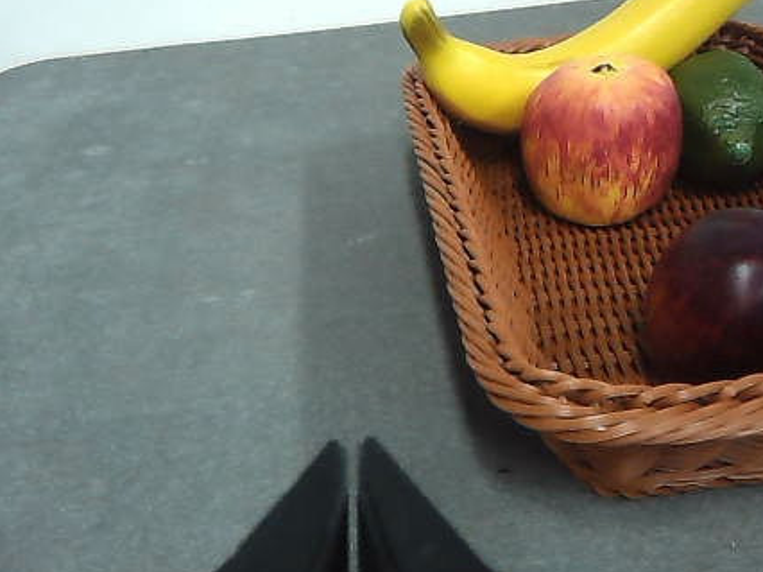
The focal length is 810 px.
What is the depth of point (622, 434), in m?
0.204
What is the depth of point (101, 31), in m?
0.690
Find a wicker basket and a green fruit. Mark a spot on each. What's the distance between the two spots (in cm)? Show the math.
Wicker basket: pixel (545, 289), depth: about 33.6 cm
Green fruit: pixel (731, 106), depth: about 35.8 cm
Difference across the image: about 11.7 cm
Depth difference = 35.8 - 33.6 = 2.2 cm
Distance = sqrt(difference across the image^2 + depth difference^2) = sqrt(11.7^2 + 2.2^2) = 11.9 cm
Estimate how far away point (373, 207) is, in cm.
43.0
